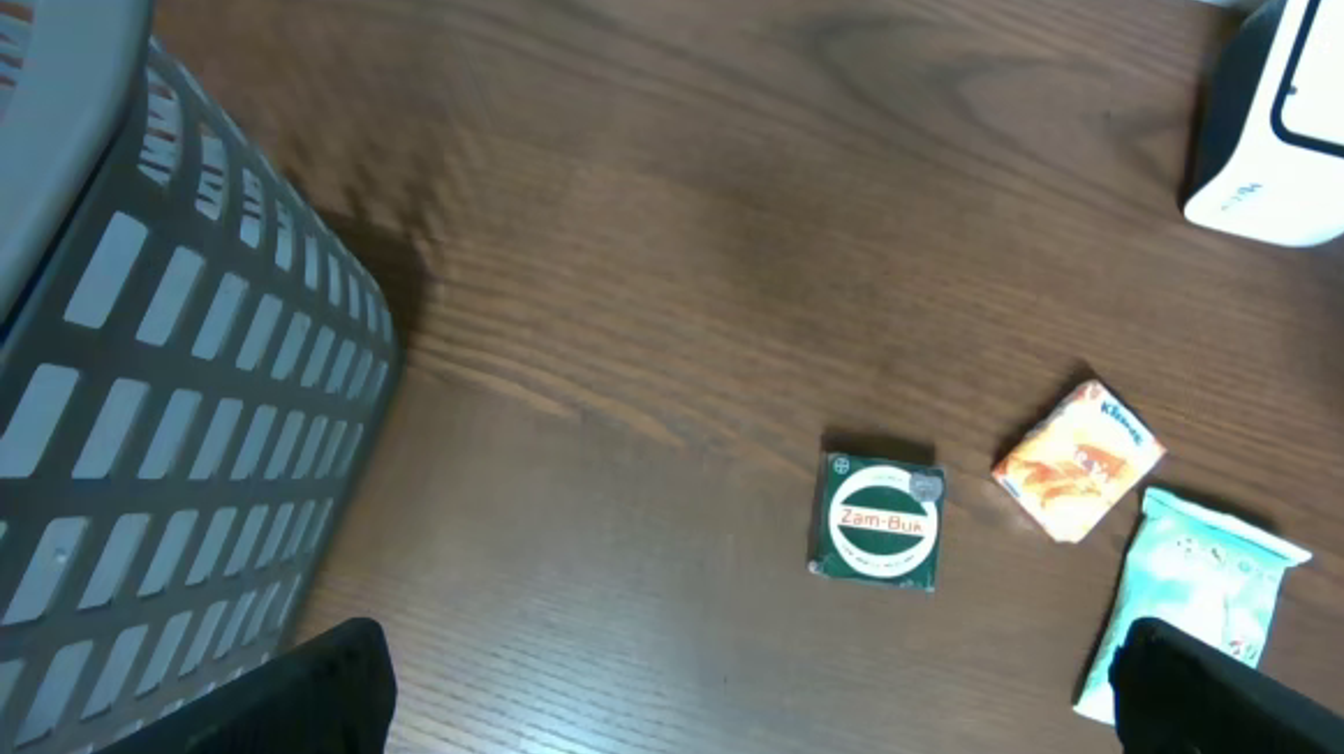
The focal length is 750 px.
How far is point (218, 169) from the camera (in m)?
0.20
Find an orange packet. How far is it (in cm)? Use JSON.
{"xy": [1088, 454], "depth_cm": 39.3}
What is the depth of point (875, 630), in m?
0.40
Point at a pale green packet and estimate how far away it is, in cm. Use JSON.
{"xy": [1206, 560], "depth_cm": 39.0}
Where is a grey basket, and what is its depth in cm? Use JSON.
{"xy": [202, 357], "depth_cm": 21.2}
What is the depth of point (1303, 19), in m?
0.38
